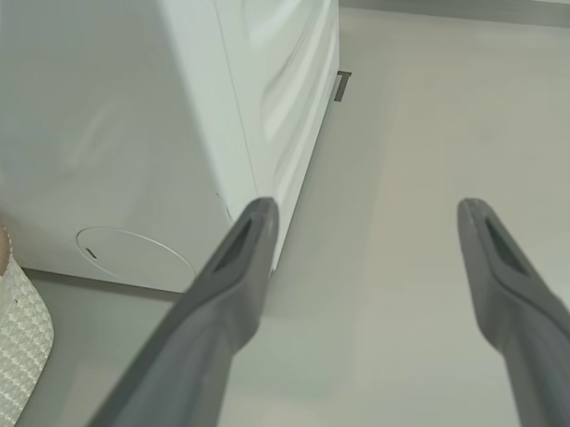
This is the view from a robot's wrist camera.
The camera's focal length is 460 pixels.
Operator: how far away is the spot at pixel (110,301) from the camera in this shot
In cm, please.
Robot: That's 52.6 cm.
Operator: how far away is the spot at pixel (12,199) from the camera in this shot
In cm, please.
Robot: That's 40.7 cm.
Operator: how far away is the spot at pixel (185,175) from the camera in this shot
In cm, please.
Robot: That's 32.7 cm.
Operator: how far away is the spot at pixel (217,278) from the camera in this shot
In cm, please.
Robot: That's 8.5 cm.
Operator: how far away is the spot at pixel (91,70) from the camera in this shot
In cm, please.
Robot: That's 26.5 cm.
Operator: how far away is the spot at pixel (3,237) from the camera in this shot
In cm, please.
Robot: That's 39.9 cm.
